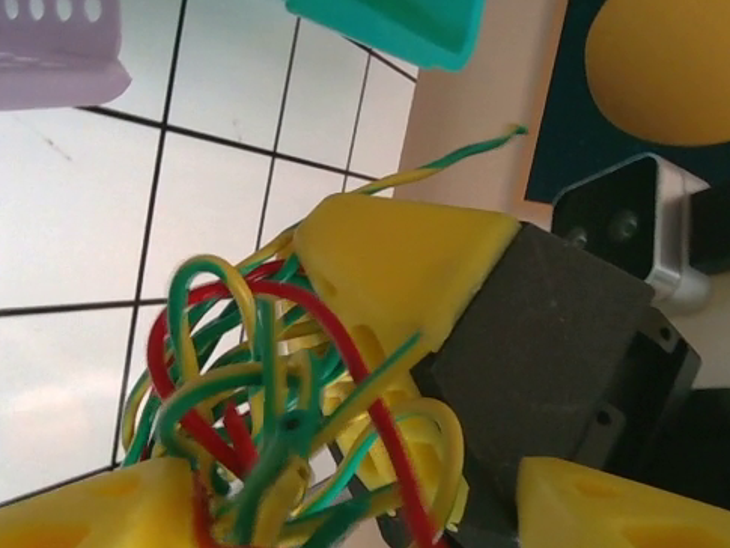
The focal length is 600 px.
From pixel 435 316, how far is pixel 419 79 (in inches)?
20.93

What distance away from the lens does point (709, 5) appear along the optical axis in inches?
20.02

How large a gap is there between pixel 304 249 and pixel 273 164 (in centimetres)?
30.9

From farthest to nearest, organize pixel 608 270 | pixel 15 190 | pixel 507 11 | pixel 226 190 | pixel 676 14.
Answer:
pixel 507 11 → pixel 676 14 → pixel 226 190 → pixel 15 190 → pixel 608 270

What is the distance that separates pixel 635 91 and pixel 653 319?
48.0cm

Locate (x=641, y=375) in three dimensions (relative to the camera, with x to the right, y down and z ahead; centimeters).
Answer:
(6.0, 2.2, 13.0)

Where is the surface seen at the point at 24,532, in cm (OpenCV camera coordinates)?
(-4.1, 3.1, 7.0)

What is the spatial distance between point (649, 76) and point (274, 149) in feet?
1.148

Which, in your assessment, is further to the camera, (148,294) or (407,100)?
(407,100)

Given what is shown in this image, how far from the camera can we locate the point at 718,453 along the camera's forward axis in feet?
0.374

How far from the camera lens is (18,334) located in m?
0.275

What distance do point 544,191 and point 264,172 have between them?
0.295 meters

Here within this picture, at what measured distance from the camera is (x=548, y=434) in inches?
4.08

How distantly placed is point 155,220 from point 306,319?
23.5 cm

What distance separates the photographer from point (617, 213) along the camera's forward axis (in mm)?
172

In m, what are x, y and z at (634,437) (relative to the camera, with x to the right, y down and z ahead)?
(0.055, 0.033, 0.124)

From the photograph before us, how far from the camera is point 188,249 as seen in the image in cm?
35.9

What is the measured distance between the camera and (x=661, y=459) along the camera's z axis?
121 mm

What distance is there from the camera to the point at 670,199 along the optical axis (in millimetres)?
164

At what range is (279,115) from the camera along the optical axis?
40.4cm

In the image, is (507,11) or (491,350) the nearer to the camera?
(491,350)

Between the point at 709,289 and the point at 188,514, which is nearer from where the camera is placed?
the point at 188,514

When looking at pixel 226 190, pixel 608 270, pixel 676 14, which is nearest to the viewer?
pixel 608 270
